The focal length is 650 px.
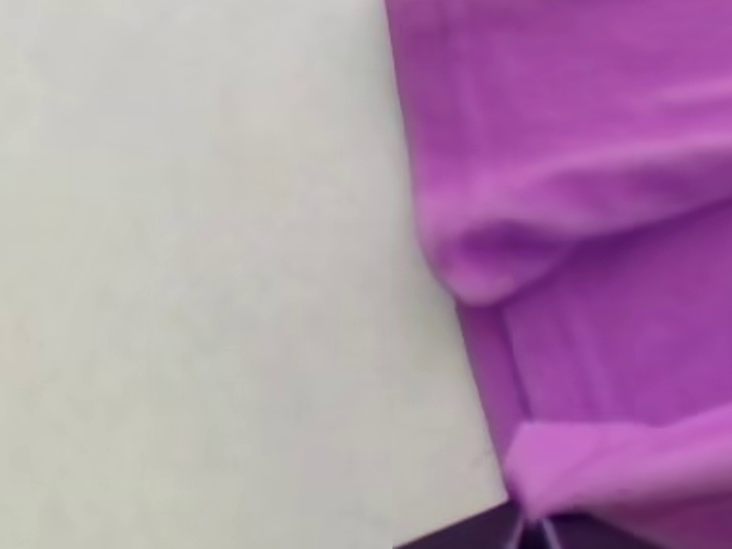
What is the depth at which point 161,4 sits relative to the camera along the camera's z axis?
21.7 cm

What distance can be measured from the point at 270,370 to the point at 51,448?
3.84 inches

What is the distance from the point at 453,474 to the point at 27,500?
0.169 m

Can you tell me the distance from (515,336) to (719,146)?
0.083m

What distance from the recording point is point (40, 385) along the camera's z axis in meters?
0.221

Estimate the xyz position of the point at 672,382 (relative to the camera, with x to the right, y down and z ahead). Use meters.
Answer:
(0.091, 0.032, 0.177)

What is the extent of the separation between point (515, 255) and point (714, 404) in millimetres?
77

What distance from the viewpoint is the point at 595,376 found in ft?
0.596

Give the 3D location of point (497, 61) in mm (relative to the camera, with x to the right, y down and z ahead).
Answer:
(37, -65, 189)

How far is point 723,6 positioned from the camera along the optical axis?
0.173 m

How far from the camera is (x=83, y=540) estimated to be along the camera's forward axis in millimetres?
217

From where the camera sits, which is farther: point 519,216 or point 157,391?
point 157,391

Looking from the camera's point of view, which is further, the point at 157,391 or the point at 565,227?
the point at 157,391

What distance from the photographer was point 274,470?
20.2cm

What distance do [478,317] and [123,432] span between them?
129 millimetres

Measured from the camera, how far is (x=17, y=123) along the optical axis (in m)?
0.228

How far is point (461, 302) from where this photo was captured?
0.621 ft

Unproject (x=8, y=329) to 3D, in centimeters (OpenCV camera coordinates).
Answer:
(-14.1, 1.6, 22.5)

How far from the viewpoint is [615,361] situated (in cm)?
18.1

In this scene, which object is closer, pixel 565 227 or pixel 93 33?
pixel 565 227

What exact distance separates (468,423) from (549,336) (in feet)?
0.118
